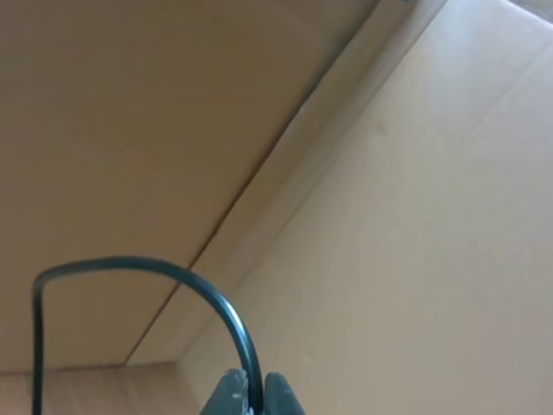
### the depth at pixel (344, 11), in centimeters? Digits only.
60.7

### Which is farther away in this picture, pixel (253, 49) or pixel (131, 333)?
pixel (131, 333)

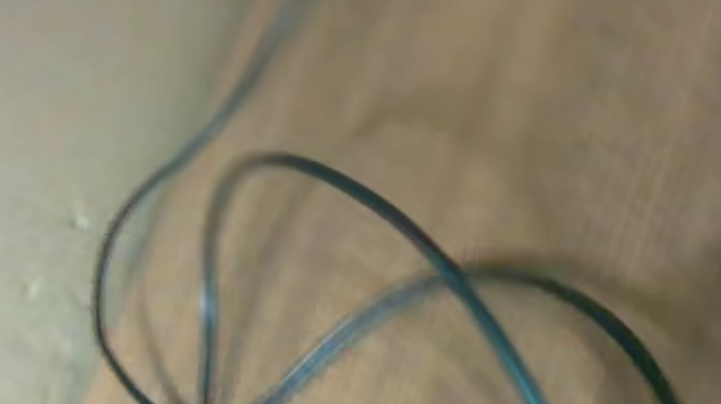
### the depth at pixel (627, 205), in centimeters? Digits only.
15.6

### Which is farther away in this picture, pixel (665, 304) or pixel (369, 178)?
pixel (369, 178)

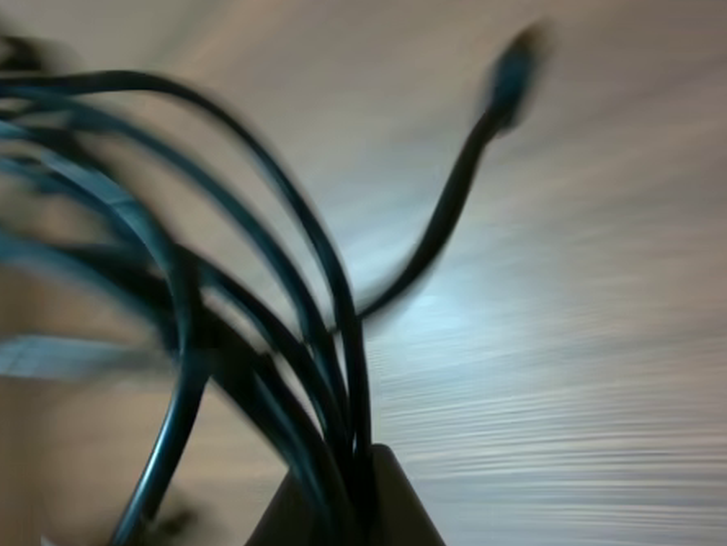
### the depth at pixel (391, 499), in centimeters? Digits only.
7.1

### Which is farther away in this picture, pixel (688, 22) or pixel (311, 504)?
pixel (688, 22)

